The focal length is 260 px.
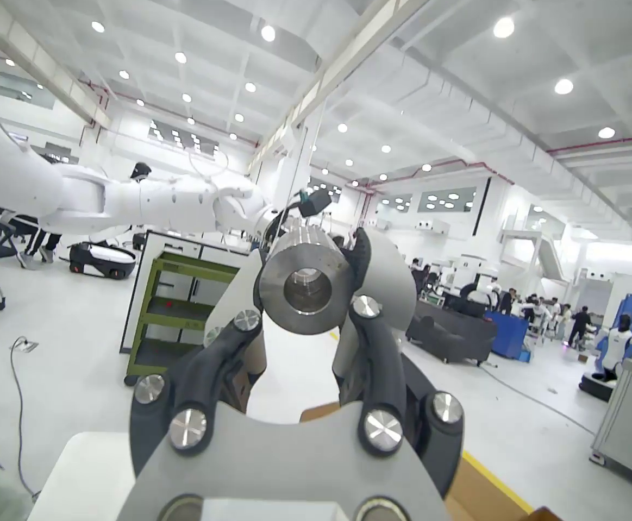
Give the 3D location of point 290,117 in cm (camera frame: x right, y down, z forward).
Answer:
(-59.2, -317.6, 558.5)

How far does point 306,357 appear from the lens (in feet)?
7.764

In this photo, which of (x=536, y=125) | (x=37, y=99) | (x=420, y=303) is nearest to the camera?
(x=420, y=303)

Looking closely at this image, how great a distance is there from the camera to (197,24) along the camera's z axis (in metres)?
3.808

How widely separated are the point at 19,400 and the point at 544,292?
27.050 feet

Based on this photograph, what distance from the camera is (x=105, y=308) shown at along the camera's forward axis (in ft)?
6.920

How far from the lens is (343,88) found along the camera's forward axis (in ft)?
14.542

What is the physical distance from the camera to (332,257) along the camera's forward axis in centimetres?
10.8

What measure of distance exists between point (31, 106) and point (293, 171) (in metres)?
6.994

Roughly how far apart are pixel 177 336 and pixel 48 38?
24.419ft

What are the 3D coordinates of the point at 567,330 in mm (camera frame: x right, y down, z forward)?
(5093, 1418, 5262)

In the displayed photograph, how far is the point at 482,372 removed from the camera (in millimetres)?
3209

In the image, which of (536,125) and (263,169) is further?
(263,169)

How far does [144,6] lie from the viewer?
11.620 ft

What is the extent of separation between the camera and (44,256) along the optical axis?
2556 mm

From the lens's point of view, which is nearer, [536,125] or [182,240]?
[182,240]

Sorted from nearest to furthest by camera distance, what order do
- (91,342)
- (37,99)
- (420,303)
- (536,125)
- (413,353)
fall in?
(91,342) < (413,353) < (420,303) < (536,125) < (37,99)

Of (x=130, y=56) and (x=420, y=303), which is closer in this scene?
(x=420, y=303)

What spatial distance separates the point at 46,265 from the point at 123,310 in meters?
1.391

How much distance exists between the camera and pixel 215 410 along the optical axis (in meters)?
0.063

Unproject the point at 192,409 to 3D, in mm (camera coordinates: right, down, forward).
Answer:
(-30, 36, 60)

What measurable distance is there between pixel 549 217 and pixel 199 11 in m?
8.581

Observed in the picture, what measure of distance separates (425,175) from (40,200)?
808.8 cm
